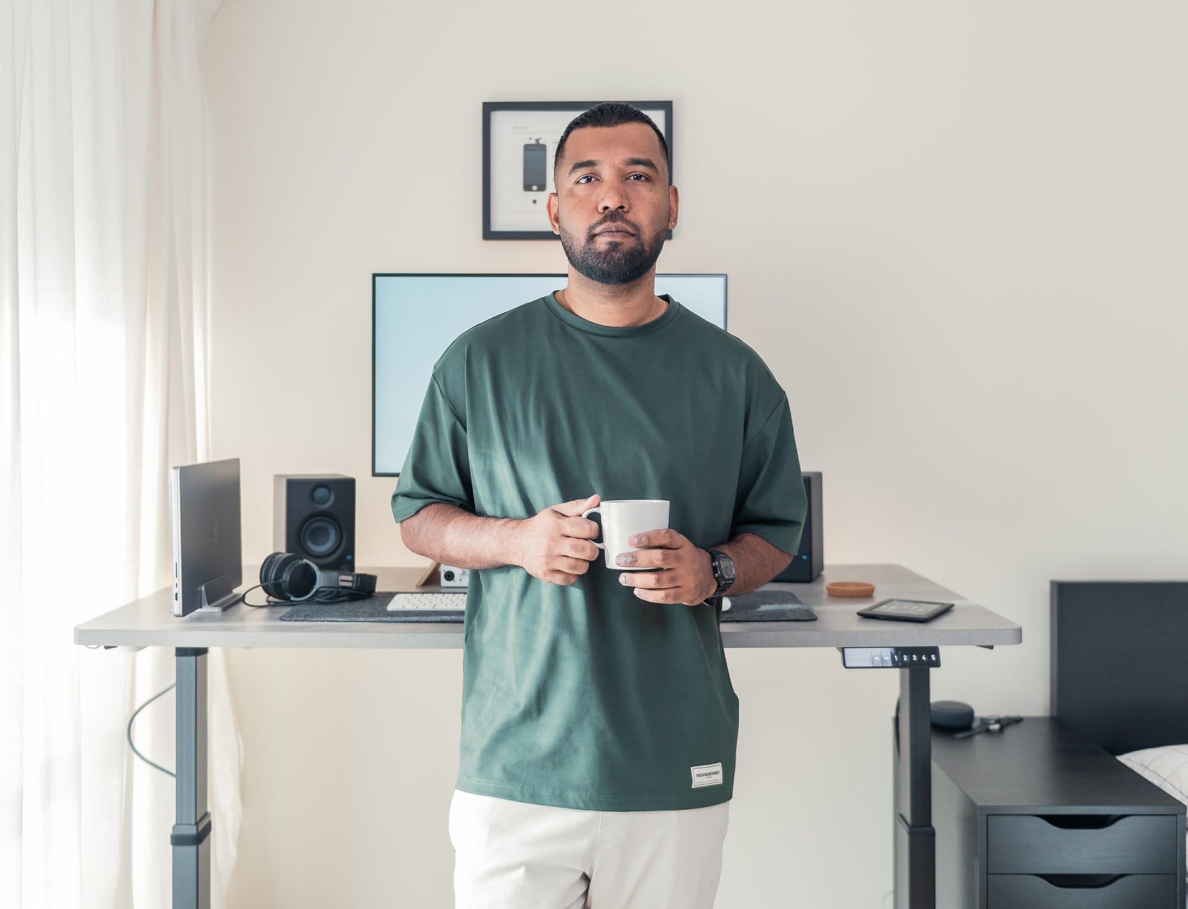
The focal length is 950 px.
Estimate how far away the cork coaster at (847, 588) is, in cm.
194.8
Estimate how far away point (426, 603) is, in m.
1.797
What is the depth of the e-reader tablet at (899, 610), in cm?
174.4
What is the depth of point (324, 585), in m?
1.874
